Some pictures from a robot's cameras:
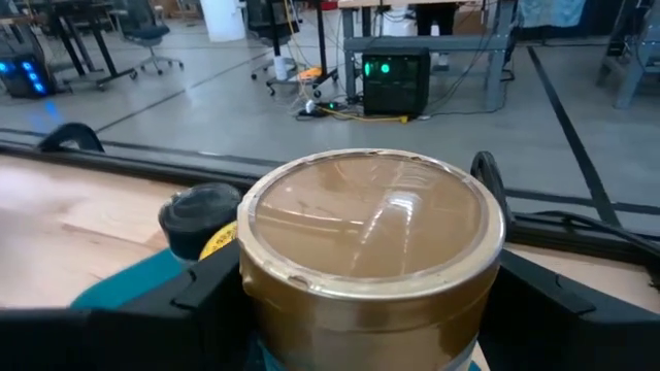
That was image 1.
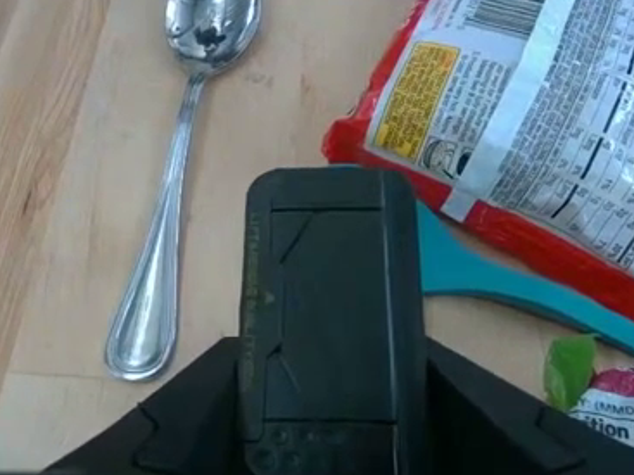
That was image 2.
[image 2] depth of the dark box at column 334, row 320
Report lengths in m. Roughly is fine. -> 0.1 meters
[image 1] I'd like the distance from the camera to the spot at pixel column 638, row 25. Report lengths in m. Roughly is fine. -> 2.7 meters
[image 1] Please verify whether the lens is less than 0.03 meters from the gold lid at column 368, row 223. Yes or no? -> no
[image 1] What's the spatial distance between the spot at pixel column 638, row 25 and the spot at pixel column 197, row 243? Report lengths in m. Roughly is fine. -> 3.8 meters
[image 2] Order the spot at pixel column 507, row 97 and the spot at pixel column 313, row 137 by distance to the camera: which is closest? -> the spot at pixel column 507, row 97
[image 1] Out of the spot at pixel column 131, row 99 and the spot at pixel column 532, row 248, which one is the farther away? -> the spot at pixel column 131, row 99
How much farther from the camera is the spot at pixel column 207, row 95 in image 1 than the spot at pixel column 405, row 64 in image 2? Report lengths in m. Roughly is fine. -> 3.6 meters
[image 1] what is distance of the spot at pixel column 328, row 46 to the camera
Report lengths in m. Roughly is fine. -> 3.8 meters
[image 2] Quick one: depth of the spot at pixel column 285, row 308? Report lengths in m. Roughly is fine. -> 0.1 meters
